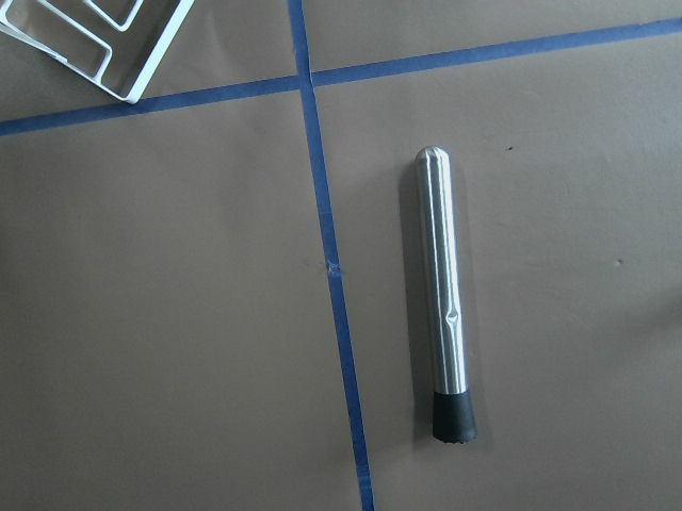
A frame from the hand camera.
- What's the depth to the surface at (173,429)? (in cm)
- 37.5 cm
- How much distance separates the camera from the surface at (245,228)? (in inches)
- 14.1 in
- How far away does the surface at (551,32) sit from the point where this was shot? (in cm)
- 33.9 cm
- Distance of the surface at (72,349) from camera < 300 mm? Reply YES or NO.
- NO
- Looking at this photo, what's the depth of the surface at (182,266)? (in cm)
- 36.2 cm
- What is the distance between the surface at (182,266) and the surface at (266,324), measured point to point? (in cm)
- 7.4 cm
